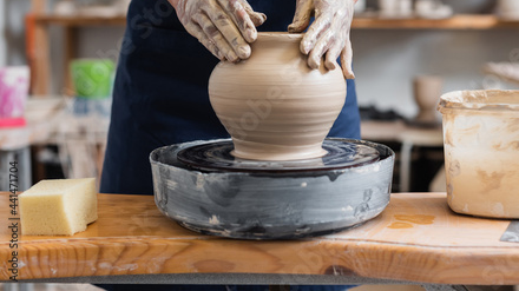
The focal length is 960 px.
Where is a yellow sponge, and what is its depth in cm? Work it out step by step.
Pixel: (58, 206)
Edges: (20, 216), (96, 197)
Size in the image = √((96 - 20)² + (216 - 197)²) = 78 px
Real size ≈ 10.6 cm
Depth = focal length · real size / size in the image = 960 · 10.6 / 78 = 130.5 cm
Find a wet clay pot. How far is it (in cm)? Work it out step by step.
Pixel: (276, 100)
Edges: (210, 77), (333, 121)
Size in the image = √((333 - 210)² + (121 - 77)²) = 131 px
Real size ≈ 18.5 cm
Depth = focal length · real size / size in the image = 960 · 18.5 / 131 = 135.6 cm
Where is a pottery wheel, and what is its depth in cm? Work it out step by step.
Pixel: (270, 189)
Edges: (155, 191), (388, 189)
Size in the image = √((388 - 155)² + (191 - 189)²) = 233 px
Real size ≈ 30.8 cm
Depth = focal length · real size / size in the image = 960 · 30.8 / 233 = 126.9 cm
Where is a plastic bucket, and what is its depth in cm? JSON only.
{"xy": [507, 151], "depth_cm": 134.9}
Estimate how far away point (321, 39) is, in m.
1.374
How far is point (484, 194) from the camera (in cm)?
136.2
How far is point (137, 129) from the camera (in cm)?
172.5
